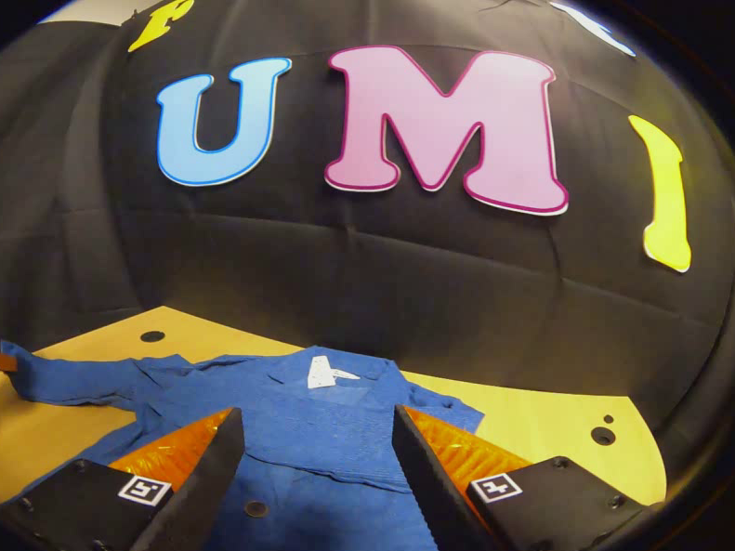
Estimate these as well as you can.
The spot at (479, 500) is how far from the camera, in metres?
0.059 metres.
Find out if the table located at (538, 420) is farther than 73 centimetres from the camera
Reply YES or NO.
NO.
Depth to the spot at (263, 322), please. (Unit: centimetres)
57.4 centimetres.
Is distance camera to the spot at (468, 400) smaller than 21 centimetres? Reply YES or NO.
NO.
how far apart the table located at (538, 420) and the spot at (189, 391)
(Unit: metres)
0.523 metres.
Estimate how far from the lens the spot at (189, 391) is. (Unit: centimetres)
34.4 centimetres.
